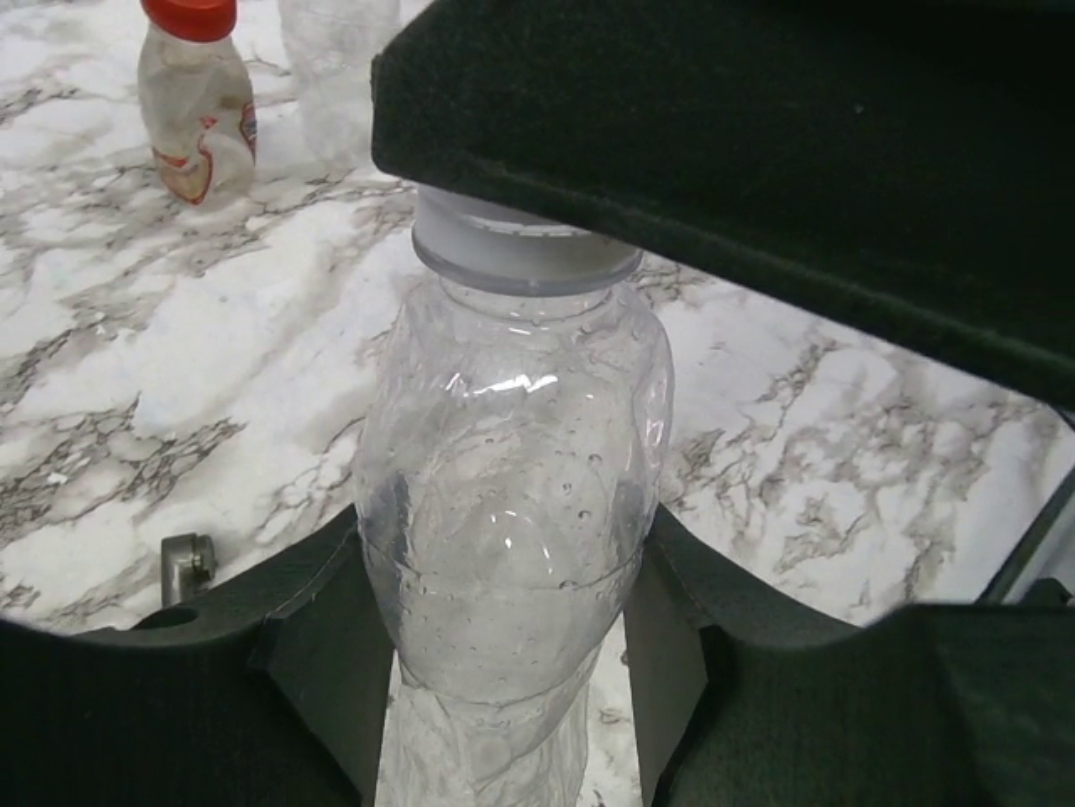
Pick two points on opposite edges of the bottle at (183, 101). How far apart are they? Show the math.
True span ≈ 6.1 cm
Opposite edges: (141, 106), (253, 93)
Apparent span = sqrt((253 - 141)^2 + (106 - 93)^2) = 113 px
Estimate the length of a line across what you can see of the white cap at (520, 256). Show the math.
True span ≈ 2.6 cm
Opposite edges: (413, 226), (612, 282)
Apparent span = sqrt((612 - 413)^2 + (282 - 226)^2) = 207 px
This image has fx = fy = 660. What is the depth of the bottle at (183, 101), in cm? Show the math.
Depth = focal length * true span / apparent span = 660 * 6.1 / 113 = 35.6 cm
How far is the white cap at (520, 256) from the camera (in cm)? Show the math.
Depth = focal length * true span / apparent span = 660 * 2.6 / 207 = 8.3 cm
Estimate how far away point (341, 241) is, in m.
0.43
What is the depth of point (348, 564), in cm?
9.8
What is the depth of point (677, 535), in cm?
11.0
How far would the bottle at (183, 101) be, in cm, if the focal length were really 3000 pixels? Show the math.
Depth = focal length * true span / apparent span = 3000 * 6.1 / 113 = 161.9 cm
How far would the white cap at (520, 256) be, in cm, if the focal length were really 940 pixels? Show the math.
Depth = focal length * true span / apparent span = 940 * 2.6 / 207 = 11.8 cm
